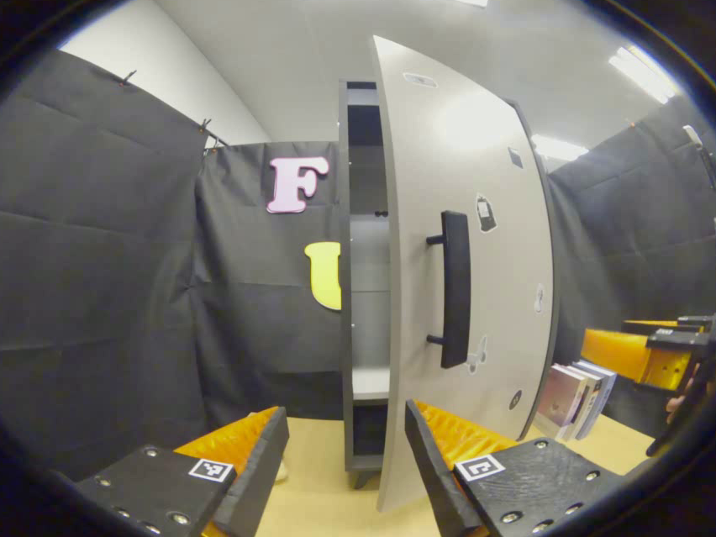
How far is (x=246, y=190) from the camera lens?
1.078 meters

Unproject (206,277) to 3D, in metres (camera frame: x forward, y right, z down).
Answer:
(0.940, -0.597, 0.043)

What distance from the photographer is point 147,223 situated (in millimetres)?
722

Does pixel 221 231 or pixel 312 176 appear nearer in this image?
pixel 221 231

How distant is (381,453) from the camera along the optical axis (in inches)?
17.21

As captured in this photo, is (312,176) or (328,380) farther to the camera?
(312,176)

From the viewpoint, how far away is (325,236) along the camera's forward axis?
108.6 cm

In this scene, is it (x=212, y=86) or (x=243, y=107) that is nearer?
(x=212, y=86)

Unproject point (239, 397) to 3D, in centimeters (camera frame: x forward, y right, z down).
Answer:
(90.6, -47.2, 60.3)

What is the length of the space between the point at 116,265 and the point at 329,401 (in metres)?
0.964

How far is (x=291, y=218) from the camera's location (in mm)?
1093

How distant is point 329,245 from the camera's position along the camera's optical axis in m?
1.059

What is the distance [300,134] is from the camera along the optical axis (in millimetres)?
2746

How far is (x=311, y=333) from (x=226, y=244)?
52.4cm

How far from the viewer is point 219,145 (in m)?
1.240

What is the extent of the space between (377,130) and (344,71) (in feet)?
6.304

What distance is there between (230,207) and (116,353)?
0.805 meters
